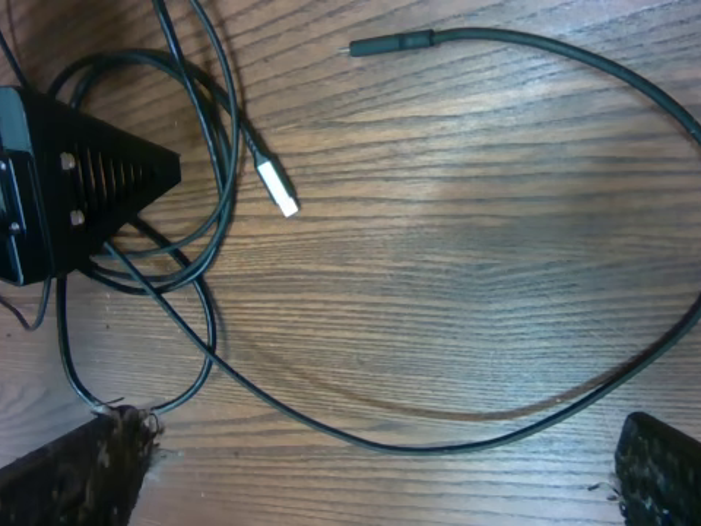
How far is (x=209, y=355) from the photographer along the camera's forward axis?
29.6cm

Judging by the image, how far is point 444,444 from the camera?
9.88 inches

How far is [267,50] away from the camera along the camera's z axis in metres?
0.222

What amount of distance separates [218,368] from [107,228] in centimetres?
13.2

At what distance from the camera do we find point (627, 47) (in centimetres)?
16.0

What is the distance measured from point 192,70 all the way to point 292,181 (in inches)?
2.95

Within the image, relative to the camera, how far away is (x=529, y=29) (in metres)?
0.172

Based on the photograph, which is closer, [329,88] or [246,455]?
[329,88]

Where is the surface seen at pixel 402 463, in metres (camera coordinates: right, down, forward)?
(0.030, 0.114, 0.268)

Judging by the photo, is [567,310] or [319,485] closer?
[567,310]

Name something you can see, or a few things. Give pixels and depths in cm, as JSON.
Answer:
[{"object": "flat silver connector", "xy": [275, 186], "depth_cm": 24.0}]

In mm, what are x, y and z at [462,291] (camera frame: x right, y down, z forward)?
(53, 13, 218)

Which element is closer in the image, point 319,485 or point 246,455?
point 319,485

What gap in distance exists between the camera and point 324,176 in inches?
9.06

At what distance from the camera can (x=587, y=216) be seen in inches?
7.24

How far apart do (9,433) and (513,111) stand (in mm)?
508

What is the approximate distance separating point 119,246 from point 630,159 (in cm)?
28.7

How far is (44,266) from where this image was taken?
0.591 feet
